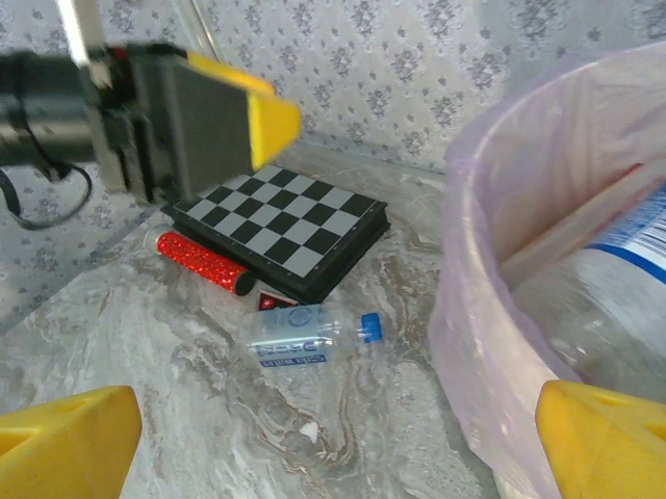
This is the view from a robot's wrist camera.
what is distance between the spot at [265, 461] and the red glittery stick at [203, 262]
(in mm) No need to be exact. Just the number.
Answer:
291
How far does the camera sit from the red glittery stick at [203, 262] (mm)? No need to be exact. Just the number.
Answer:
588
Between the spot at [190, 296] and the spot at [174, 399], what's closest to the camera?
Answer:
spot at [174, 399]
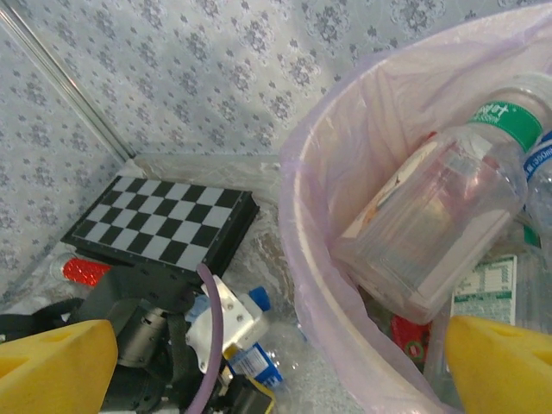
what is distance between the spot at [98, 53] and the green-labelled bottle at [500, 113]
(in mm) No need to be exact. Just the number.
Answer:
718
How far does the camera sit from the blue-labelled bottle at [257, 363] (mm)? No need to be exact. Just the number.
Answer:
367
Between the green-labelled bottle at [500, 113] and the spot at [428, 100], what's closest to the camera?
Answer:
green-labelled bottle at [500, 113]
